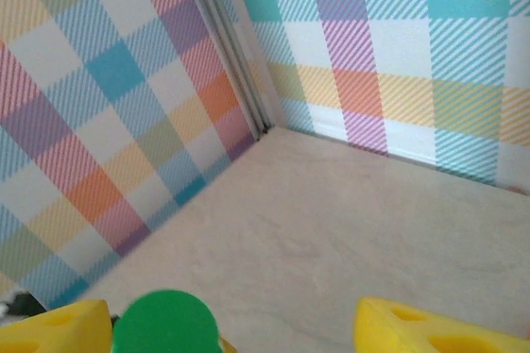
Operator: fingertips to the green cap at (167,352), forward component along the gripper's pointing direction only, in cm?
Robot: Roughly 2.2 centimeters ahead of the tips.
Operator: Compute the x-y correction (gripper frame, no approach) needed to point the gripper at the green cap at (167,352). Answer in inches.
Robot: Move 0.8 inches left and 1.6 inches down.
